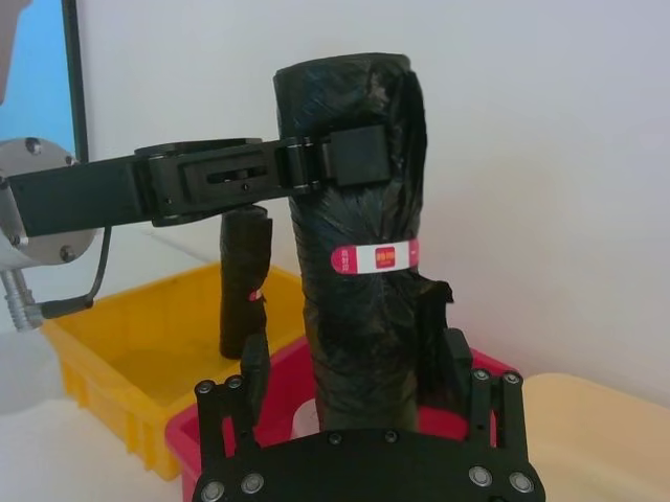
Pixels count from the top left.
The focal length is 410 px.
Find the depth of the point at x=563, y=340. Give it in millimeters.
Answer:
398 mm
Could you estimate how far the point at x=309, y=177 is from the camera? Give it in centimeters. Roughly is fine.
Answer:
14 cm
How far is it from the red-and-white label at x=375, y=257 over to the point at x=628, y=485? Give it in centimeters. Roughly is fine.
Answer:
35 cm
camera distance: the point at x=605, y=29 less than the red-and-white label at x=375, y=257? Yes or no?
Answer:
No
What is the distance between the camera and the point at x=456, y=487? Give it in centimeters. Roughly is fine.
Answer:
10 cm
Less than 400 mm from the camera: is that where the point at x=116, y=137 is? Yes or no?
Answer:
No
